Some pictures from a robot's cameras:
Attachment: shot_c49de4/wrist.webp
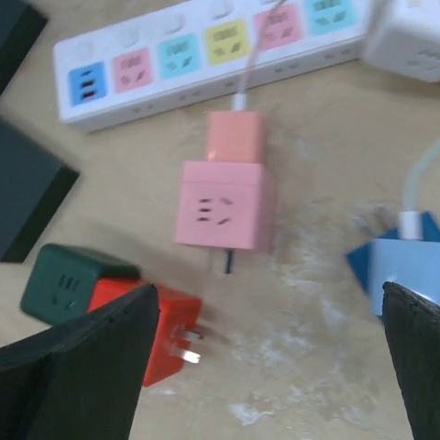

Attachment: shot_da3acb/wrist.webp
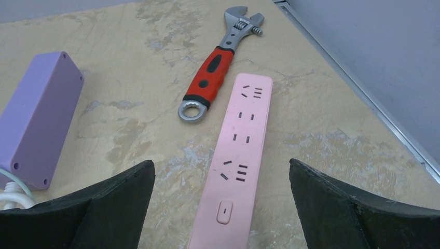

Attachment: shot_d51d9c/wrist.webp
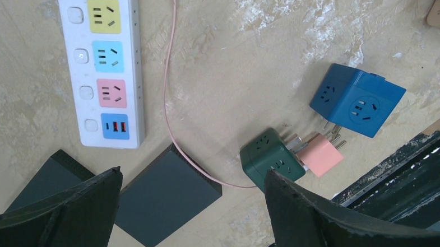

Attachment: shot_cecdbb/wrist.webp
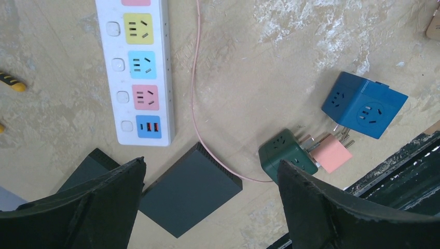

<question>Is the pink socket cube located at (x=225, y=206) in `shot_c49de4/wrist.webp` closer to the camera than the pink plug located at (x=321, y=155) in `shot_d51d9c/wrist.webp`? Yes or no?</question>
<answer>yes</answer>
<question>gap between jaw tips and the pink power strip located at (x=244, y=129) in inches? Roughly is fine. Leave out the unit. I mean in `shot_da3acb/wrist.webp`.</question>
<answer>3</answer>
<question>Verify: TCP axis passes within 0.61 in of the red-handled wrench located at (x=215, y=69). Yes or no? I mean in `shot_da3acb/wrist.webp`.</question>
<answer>no</answer>
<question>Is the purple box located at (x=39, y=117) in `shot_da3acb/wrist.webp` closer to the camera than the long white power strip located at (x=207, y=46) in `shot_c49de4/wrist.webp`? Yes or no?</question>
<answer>yes</answer>
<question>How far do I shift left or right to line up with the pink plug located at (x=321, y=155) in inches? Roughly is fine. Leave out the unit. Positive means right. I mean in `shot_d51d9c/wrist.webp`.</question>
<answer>+6</answer>
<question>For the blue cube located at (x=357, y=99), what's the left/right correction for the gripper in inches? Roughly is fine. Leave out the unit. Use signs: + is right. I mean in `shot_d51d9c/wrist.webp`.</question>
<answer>+6</answer>
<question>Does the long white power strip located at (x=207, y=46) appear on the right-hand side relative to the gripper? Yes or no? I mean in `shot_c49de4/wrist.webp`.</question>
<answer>no</answer>
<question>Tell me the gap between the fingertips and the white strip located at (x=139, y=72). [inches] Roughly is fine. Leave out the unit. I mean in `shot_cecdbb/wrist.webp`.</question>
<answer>8</answer>
